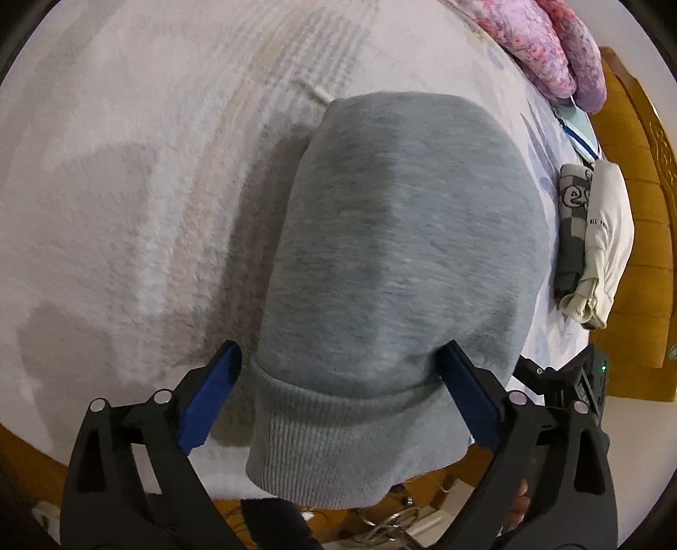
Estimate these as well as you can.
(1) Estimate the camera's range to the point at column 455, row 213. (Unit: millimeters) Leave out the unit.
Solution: 92
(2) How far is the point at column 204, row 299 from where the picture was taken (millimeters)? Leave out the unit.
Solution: 112
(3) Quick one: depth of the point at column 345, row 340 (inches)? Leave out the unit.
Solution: 3.3
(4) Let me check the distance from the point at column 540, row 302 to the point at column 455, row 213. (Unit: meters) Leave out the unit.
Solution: 0.386
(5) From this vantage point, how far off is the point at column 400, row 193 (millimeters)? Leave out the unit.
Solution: 85
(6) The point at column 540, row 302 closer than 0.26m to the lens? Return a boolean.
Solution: False
